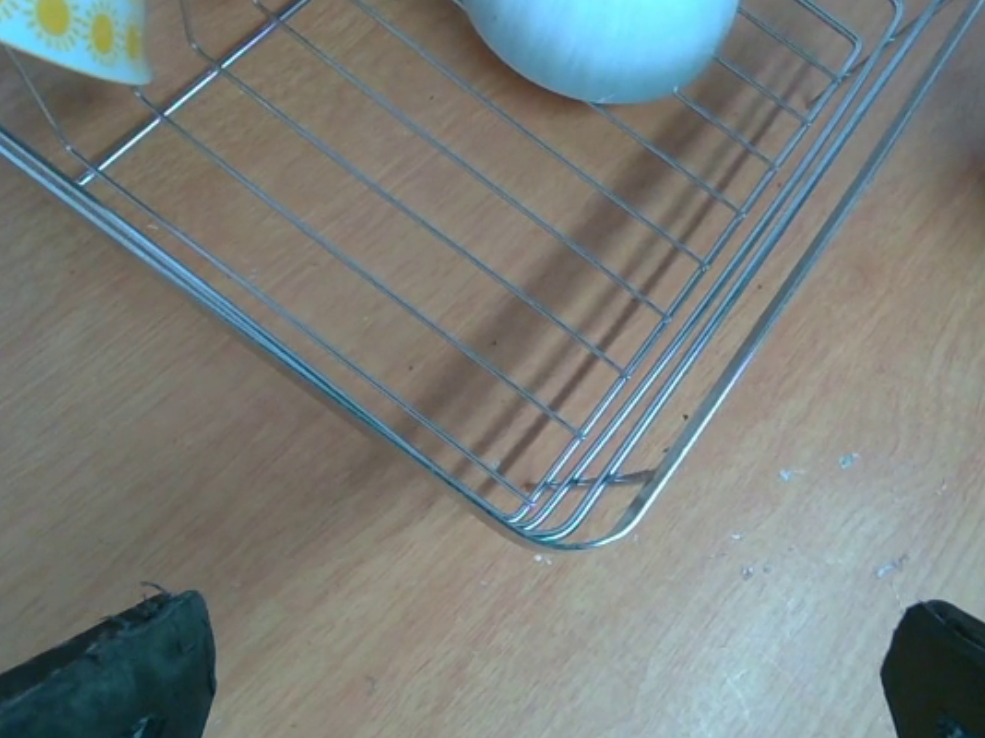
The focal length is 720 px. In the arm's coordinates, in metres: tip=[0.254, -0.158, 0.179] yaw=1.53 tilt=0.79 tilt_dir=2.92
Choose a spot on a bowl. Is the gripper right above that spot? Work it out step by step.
Bowl: pixel (63, 6)
Going straight down, the gripper lands at: (461, 628)
Error right in the picture ~ -0.125 m
Error up in the picture ~ 0.162 m
Picture right, in the arm's axes = (cos(yaw), sin(yaw)) = (cos(1.53), sin(1.53)) = (0.041, 0.999)
Picture up, in the arm's axes = (-sin(yaw), cos(yaw)) = (-0.999, 0.041)
Move = error right * picture right + error up * picture up = -0.125 * (0.041, 0.999) + 0.162 * (-0.999, 0.041) = (-0.167, -0.118) m
New position = tip + move = (0.254, -0.158) + (-0.167, -0.118) = (0.087, -0.276) m
Length of the move = sqrt((-0.167)**2 + (-0.118)**2) = 0.204 m
Lined up (within 0.02 m)? 0.204 >= 0.02, so no
